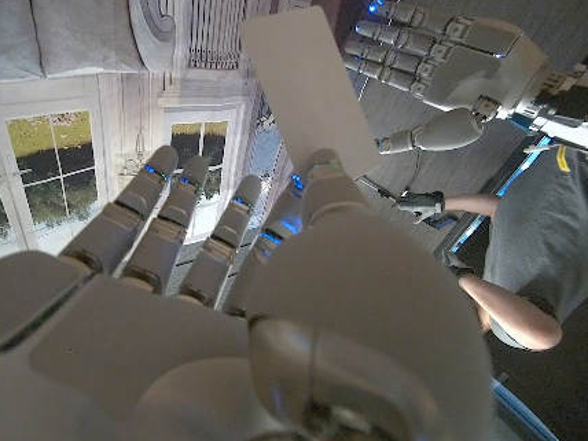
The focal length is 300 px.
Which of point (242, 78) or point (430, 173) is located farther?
point (430, 173)

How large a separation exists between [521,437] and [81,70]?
2492 mm

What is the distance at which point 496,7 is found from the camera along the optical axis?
158.9 centimetres

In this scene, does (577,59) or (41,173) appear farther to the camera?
(577,59)

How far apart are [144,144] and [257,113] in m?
0.326

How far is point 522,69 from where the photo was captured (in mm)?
286

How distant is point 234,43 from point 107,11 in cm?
28.3

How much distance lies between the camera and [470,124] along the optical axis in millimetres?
304

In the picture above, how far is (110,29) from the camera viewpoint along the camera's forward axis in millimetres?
529

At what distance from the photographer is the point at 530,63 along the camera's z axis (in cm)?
28.4

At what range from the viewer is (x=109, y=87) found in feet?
1.899

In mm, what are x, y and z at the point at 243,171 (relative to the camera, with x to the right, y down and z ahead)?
(-163, -143, 945)

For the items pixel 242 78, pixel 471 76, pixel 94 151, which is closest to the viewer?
pixel 471 76

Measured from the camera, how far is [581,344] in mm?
1728

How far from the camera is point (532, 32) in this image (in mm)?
1611

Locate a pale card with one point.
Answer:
(298, 83)

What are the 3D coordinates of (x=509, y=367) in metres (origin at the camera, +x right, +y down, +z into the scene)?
(1.161, 0.757, 1.933)
